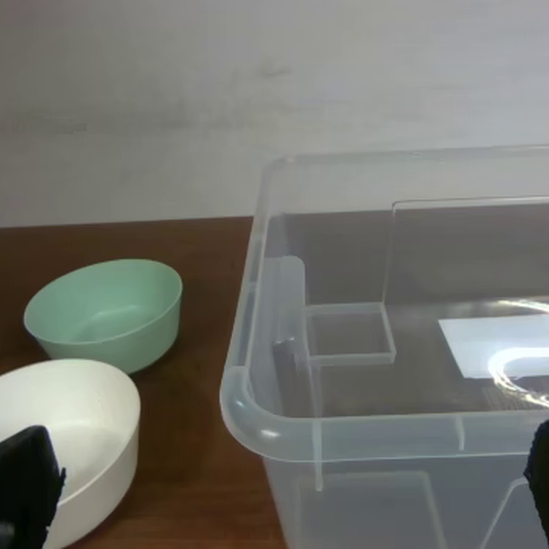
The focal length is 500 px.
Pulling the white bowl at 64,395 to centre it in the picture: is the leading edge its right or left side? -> right
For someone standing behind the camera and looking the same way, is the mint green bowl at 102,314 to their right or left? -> left
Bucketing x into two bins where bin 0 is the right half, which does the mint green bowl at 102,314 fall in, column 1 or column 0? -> column 1
